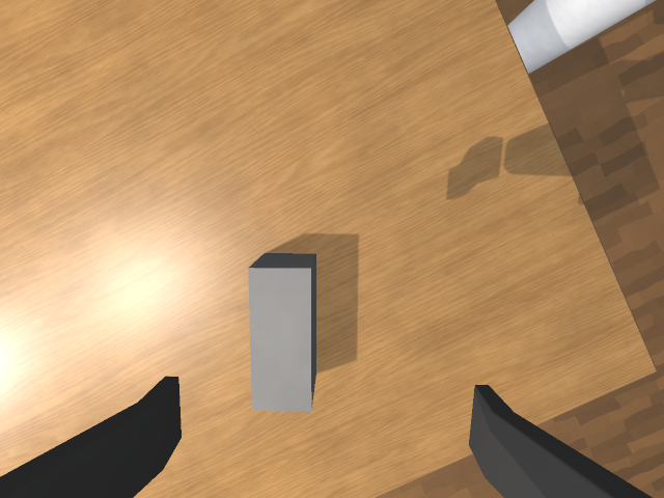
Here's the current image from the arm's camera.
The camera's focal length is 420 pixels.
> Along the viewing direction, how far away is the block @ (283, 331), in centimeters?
It's 32.4 centimeters away.
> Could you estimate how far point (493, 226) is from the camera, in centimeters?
37.5 centimeters from the camera.
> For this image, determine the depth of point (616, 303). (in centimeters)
The depth is 38.3 centimeters.
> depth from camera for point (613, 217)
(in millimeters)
About 1136 millimeters from the camera.
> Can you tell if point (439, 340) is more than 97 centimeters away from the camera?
no
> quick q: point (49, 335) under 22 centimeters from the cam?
no
